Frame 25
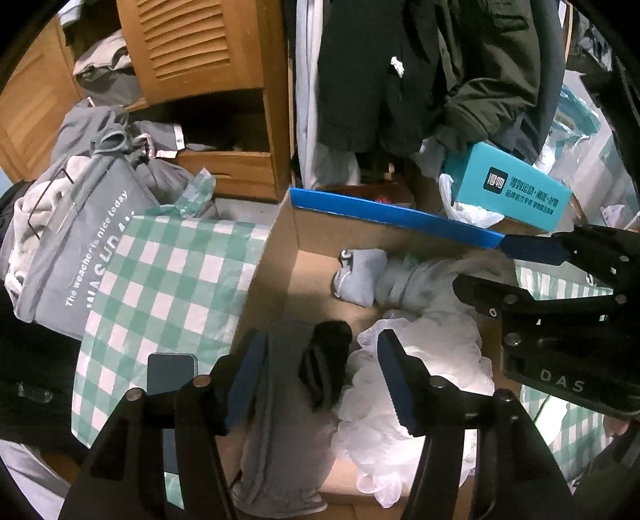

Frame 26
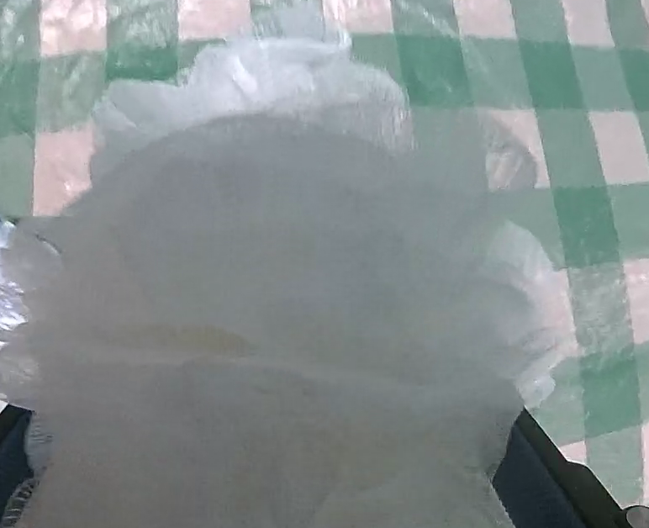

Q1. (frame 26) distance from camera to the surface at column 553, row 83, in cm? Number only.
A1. 21.2

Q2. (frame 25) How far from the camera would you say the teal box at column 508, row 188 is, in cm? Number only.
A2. 37.9

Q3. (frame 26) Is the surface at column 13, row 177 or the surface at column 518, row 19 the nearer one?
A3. surface at column 13, row 177

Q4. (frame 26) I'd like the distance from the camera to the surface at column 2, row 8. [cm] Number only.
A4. 17.6

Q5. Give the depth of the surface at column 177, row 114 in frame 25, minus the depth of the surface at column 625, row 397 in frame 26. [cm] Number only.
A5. 44.8

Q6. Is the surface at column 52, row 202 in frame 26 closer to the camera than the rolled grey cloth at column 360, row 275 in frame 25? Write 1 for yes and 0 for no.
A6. 1

